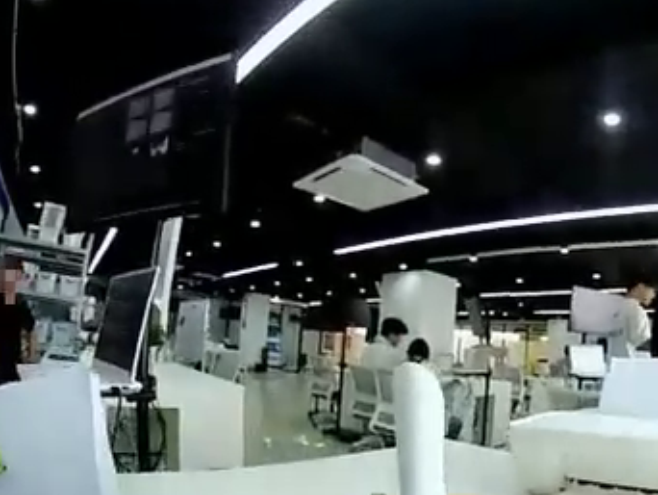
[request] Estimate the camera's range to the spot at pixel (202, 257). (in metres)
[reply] roughly 5.935 metres
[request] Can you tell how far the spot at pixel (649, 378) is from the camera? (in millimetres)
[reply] roughly 677 millimetres
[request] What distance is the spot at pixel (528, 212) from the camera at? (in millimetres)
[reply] roughly 4196 millimetres
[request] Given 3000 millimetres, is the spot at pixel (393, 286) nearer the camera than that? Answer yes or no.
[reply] no
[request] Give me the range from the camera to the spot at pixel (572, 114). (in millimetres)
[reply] roughly 2685 millimetres
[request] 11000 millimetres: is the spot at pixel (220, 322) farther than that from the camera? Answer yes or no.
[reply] no
